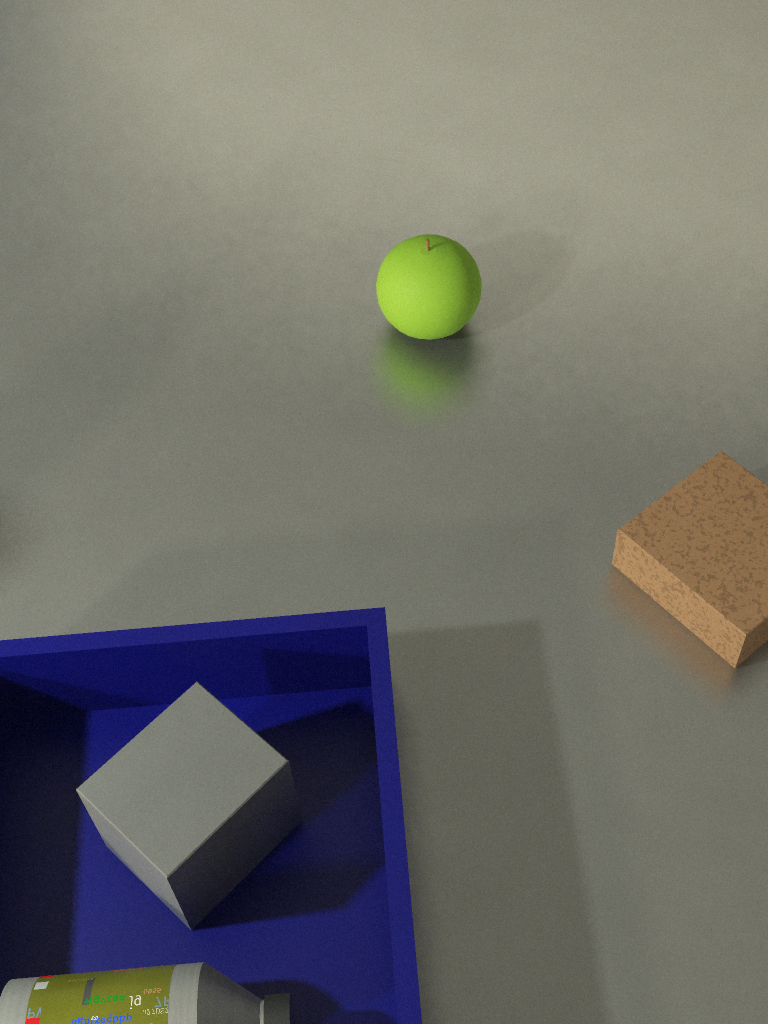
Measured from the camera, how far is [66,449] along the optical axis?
94.9 centimetres

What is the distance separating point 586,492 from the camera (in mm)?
905

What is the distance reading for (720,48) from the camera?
1206mm

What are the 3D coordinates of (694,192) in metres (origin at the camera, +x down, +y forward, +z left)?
(-0.266, 1.087, -0.259)

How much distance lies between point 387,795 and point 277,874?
0.099 meters

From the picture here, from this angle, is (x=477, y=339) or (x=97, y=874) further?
(x=477, y=339)

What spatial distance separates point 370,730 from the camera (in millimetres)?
799

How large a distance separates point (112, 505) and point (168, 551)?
0.196ft

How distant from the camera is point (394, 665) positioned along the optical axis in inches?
32.64

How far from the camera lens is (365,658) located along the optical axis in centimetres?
79.0

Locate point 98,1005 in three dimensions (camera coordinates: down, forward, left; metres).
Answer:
(0.243, 0.642, 0.140)

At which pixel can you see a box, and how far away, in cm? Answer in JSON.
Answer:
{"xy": [706, 556], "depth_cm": 82.1}

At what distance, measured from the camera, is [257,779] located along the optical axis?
697mm

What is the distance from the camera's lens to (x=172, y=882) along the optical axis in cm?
67.4

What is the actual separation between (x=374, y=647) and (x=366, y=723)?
7.3 cm

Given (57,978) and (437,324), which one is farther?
(437,324)

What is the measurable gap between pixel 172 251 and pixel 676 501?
1.558ft

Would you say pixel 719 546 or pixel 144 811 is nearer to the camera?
pixel 144 811
